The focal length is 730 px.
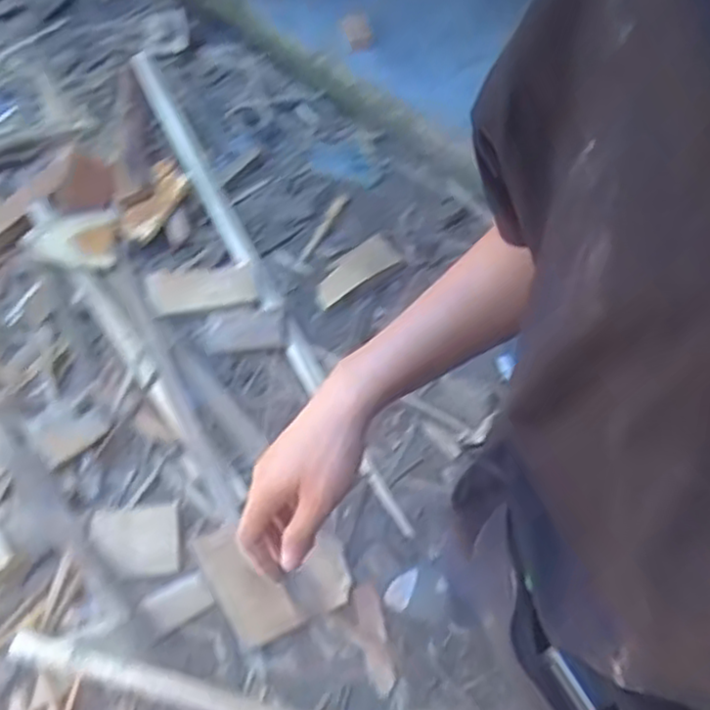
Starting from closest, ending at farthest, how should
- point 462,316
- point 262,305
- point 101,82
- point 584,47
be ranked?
point 584,47
point 462,316
point 262,305
point 101,82

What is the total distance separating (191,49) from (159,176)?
91.6 centimetres

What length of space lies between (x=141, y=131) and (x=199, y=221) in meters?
0.546

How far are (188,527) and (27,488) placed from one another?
0.345 m

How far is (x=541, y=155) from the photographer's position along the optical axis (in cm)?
36.0

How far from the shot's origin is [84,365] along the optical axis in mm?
1677

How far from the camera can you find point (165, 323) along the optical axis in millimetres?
1752

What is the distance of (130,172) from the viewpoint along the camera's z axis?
2100 millimetres

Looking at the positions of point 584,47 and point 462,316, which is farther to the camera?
point 462,316

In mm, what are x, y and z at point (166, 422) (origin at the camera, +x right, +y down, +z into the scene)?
(-417, 150, 1605)

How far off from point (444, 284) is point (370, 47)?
2.090 metres

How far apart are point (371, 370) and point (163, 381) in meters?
1.219

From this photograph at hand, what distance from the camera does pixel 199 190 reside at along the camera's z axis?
1.993 metres

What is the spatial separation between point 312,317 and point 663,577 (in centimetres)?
149.5

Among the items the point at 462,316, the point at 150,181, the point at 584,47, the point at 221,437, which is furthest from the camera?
the point at 150,181

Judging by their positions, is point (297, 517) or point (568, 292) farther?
point (297, 517)

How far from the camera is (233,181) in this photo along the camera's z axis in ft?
6.853

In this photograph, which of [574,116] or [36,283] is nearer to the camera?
[574,116]

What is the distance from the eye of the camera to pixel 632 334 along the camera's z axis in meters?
0.287

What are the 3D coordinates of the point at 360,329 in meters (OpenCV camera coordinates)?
(0.014, -0.066, 1.834)

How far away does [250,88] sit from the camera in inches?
98.55

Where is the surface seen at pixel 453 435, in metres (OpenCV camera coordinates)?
(0.223, 0.183, 1.644)

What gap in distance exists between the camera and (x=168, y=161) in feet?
6.797
